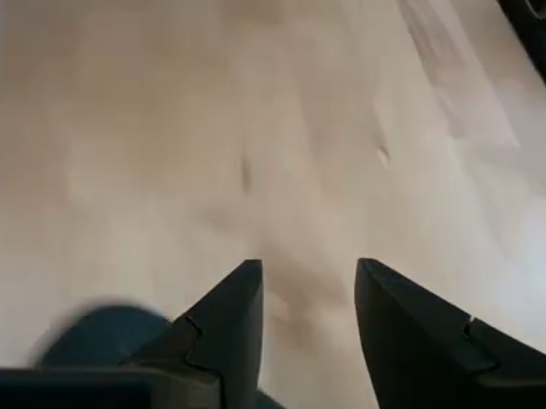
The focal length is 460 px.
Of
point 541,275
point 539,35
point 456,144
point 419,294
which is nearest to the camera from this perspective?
point 419,294

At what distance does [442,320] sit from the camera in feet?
0.24

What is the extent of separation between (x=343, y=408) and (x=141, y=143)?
177 mm

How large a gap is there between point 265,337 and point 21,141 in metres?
0.17

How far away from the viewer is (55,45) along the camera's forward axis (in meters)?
0.29

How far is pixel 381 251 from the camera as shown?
0.25 m

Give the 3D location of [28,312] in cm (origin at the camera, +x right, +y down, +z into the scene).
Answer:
(-11.4, 5.0, 20.9)

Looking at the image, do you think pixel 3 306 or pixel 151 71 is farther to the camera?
pixel 151 71

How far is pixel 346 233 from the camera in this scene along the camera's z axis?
10.06 inches

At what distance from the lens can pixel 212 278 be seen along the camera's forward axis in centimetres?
23.1

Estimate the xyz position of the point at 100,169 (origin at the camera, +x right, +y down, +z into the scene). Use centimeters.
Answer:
(-9.6, -1.9, 25.1)

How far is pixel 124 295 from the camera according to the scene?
21.9 centimetres

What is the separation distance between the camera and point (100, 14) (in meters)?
0.31

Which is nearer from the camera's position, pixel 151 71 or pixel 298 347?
pixel 298 347

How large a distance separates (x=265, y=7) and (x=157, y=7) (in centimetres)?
7.9

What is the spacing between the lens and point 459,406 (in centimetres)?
5.8

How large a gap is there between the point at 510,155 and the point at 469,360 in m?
0.28

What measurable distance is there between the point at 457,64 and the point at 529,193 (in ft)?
0.37

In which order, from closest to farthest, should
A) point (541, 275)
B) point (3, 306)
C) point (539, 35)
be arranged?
point (3, 306), point (541, 275), point (539, 35)

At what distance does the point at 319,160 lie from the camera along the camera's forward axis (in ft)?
0.91

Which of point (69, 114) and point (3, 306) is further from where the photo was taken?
point (69, 114)

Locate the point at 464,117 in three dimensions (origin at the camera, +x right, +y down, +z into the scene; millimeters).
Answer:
(130, -59, 314)

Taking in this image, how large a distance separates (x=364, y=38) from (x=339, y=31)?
0.02 meters
